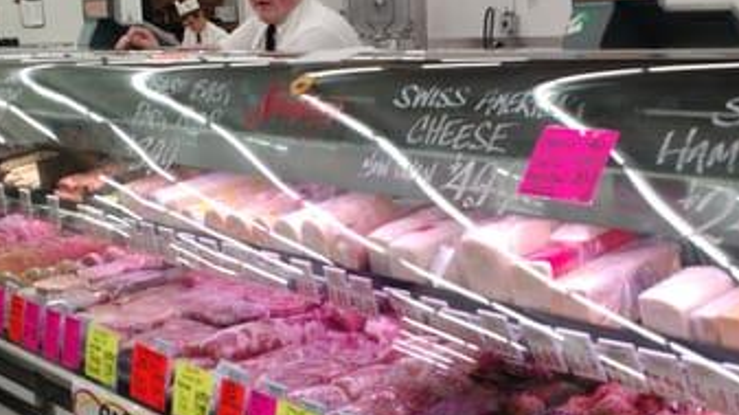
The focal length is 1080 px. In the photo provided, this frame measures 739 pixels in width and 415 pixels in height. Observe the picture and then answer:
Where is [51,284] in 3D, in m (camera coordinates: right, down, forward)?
(-0.93, 0.22, 3.18)

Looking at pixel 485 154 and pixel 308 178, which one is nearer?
pixel 485 154

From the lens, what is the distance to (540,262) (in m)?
2.03

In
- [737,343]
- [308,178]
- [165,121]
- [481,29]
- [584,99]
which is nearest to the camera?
[737,343]

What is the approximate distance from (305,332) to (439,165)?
63cm

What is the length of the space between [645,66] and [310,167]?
1.00 metres

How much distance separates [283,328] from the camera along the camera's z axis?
2.71m

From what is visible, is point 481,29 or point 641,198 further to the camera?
point 481,29

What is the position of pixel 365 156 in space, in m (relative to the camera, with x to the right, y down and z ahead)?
(-0.01, -0.12, 2.58)

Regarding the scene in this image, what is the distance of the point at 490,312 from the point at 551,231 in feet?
0.66

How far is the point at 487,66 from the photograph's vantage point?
92.6 inches

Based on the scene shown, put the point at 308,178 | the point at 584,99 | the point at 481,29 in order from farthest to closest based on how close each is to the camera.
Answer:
the point at 481,29 → the point at 308,178 → the point at 584,99

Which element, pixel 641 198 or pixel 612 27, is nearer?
pixel 641 198

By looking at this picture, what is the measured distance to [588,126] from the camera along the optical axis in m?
2.01

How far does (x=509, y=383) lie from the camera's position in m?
2.31

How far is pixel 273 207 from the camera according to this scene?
9.12 ft

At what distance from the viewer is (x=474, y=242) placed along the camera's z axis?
2.13 meters

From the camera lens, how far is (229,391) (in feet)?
7.58

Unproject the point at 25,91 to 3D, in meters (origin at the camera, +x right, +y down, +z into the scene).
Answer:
(-1.23, -0.41, 3.91)

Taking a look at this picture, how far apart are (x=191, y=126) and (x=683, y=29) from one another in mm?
1491

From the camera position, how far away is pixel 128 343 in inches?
105

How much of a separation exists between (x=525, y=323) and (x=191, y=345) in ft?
3.03

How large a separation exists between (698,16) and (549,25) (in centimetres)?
727
